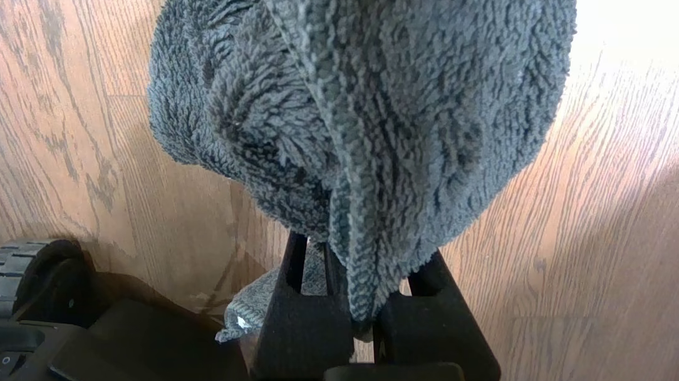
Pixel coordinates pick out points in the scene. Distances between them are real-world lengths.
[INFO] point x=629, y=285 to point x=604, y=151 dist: 216 mm
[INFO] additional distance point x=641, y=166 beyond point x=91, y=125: 70 mm
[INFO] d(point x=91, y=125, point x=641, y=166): 648 mm
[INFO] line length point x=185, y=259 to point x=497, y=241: 403 mm
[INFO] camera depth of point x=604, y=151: 492 mm
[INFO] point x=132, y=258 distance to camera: 506 mm
